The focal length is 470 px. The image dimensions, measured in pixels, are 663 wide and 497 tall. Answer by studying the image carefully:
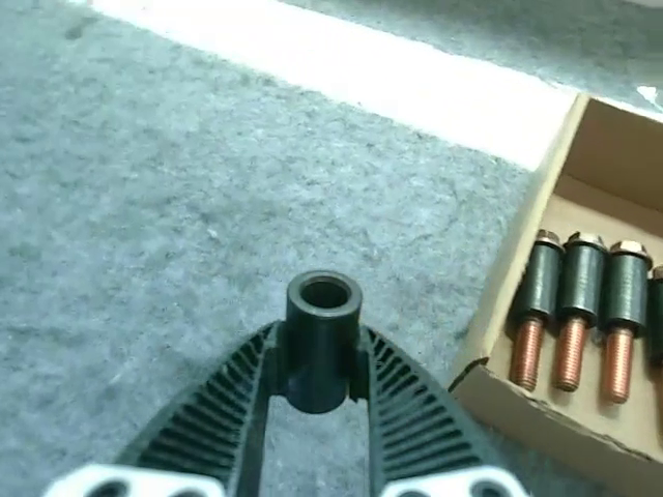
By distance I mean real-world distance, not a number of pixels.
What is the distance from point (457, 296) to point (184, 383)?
0.124m

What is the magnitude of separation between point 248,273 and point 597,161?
0.188 meters

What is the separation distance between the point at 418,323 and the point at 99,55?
0.839ft

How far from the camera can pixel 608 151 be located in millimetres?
238

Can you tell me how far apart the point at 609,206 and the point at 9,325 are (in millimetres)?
292

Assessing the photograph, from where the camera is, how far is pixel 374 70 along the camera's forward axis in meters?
0.301

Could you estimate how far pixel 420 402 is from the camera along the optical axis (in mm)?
94

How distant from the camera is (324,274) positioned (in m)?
0.116

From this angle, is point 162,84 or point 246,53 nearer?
point 162,84

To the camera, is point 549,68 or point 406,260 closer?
point 406,260

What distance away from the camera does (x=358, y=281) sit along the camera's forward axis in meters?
0.218

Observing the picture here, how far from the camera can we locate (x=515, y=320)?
204 mm

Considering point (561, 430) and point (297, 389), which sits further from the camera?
point (561, 430)

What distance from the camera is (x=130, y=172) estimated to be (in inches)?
9.61

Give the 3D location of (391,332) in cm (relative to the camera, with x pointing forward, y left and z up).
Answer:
(20.5, -2.1, -3.7)

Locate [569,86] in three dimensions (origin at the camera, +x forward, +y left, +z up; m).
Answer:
(0.304, -0.146, 0.105)

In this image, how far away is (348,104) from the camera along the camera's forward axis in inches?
11.14

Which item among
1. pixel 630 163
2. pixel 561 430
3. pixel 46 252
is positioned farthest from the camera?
pixel 630 163

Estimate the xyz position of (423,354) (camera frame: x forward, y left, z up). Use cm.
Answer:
(20.0, -3.4, -4.5)

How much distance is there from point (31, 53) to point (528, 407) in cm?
33.7

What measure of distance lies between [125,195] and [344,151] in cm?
11.6

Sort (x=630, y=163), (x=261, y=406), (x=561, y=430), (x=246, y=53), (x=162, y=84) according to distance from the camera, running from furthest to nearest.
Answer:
(x=246, y=53), (x=162, y=84), (x=630, y=163), (x=561, y=430), (x=261, y=406)

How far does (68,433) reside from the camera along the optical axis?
17.6cm
